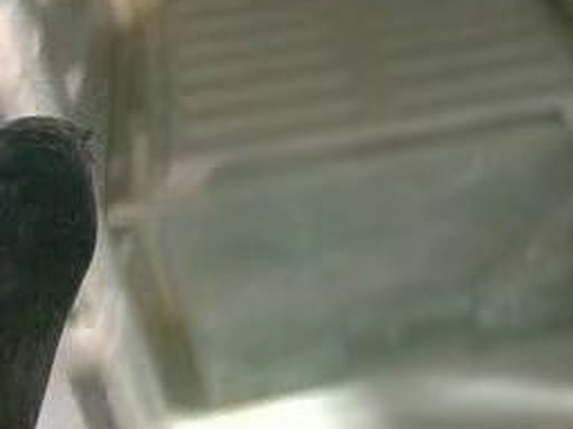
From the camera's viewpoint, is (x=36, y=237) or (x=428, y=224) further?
(x=428, y=224)

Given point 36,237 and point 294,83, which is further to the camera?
point 294,83

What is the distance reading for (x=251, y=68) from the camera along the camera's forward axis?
67.3cm

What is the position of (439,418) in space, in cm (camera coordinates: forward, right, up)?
(71.4, 11.8, -15.5)

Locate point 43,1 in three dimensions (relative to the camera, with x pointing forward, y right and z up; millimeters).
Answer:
(500, -133, 118)

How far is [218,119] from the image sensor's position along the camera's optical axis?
62.9 cm

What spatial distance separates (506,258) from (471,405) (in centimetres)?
11.9

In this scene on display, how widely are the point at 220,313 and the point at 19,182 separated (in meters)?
0.602

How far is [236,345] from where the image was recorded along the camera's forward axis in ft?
2.311

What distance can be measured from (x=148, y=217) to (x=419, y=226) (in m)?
0.191

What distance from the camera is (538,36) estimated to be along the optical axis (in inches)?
25.87

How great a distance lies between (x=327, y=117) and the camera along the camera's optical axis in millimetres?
614

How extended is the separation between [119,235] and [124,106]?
114mm

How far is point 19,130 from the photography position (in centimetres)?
9.4

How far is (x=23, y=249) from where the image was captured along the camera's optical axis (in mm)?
82

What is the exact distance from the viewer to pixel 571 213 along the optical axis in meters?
0.669

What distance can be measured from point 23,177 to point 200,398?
0.668 meters

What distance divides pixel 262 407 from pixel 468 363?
167 mm

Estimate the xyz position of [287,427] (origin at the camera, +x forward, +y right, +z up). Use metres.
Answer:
(0.725, 0.002, -0.162)

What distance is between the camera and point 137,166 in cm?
61.8
